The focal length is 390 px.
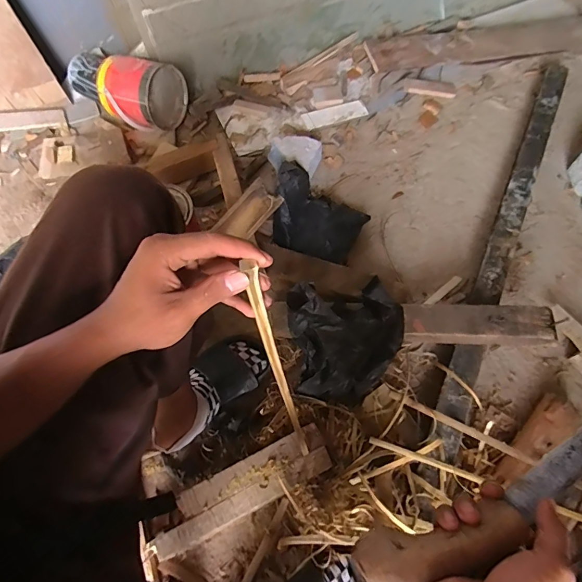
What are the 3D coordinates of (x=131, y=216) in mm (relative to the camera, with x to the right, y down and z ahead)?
(-153, -72, 373)

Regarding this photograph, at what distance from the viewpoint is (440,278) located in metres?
0.867

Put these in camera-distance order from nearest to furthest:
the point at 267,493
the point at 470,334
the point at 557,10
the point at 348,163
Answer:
the point at 267,493 < the point at 470,334 < the point at 348,163 < the point at 557,10

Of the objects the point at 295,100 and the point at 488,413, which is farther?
the point at 295,100

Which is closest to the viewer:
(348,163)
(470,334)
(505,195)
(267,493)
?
(267,493)

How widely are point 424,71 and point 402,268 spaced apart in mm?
631

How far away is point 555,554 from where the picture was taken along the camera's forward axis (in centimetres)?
25.9

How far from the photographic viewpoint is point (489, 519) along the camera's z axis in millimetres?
302

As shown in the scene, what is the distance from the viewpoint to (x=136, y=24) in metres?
1.046

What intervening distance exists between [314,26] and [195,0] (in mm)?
324

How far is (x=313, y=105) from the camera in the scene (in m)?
1.076

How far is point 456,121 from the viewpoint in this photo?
1.060 meters

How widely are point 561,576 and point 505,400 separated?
21.94 inches

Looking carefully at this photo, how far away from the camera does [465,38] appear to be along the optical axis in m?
1.131

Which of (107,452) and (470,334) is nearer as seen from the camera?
(107,452)

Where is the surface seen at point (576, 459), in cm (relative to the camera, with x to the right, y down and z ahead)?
(25.9, 15.3, 35.3)

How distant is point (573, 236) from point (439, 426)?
57.2 centimetres

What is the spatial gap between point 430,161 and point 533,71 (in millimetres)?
460

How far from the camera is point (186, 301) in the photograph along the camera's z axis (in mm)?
287

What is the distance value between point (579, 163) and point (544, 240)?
0.782 feet

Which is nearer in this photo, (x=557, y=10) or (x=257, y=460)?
(x=257, y=460)

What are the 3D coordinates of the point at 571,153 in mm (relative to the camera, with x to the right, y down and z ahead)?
(738, -362, 1022)

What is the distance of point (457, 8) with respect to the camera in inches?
47.05
